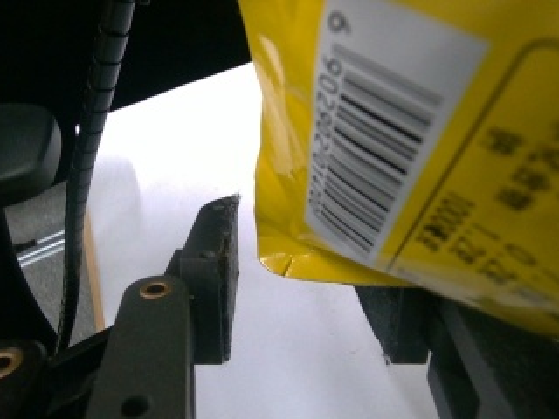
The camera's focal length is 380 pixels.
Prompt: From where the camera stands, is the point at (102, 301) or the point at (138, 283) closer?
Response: The point at (138, 283)

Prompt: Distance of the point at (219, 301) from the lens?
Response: 7.7 cm

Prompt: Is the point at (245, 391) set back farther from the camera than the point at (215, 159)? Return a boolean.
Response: False

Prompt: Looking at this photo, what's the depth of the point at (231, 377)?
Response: 17.7 cm

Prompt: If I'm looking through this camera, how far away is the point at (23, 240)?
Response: 113.9 cm

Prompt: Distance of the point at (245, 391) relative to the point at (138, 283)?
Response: 12.2 cm

